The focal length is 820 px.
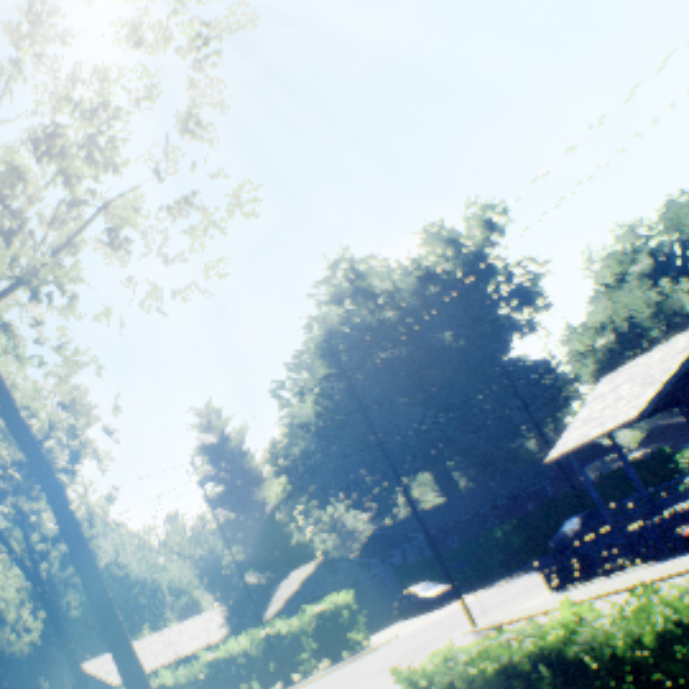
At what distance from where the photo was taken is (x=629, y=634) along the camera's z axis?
31.2 feet

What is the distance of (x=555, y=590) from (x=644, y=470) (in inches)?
1356

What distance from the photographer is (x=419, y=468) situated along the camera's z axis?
79.9 meters

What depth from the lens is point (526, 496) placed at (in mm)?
77198

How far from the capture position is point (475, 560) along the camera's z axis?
5948cm

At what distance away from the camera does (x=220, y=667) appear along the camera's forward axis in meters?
40.1

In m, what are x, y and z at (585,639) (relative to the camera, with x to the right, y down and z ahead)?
(2.64, 3.42, 10.06)

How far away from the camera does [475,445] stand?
259 feet

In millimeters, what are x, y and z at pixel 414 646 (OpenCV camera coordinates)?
(2541, 12380, 34065)

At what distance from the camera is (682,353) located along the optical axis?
3288 centimetres

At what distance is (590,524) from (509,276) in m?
32.5

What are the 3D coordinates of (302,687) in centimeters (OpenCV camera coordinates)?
(-216, 1579, 3719)

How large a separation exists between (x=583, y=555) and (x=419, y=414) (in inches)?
1979

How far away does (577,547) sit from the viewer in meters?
30.7

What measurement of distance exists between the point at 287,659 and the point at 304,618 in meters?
2.56

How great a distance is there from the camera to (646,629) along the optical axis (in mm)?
9497

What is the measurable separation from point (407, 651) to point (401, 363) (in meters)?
47.8
